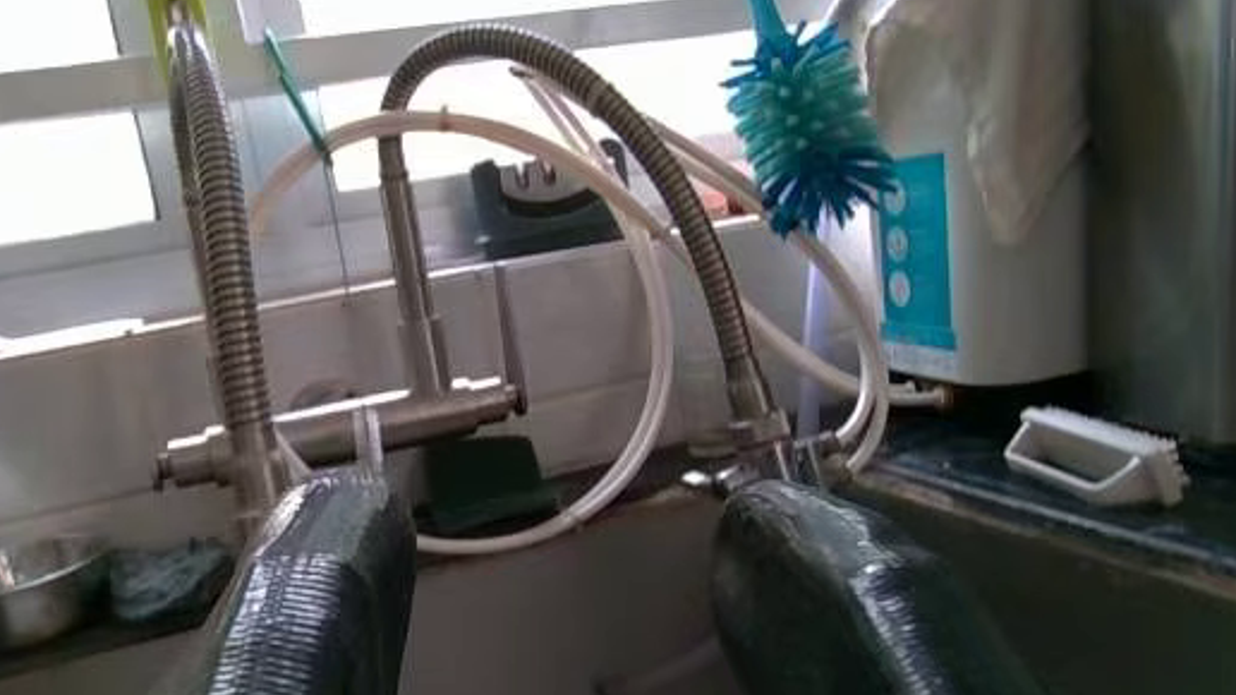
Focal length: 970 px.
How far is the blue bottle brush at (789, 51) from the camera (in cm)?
40.3
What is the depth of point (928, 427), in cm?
53.4
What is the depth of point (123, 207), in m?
0.572
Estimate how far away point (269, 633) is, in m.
0.066
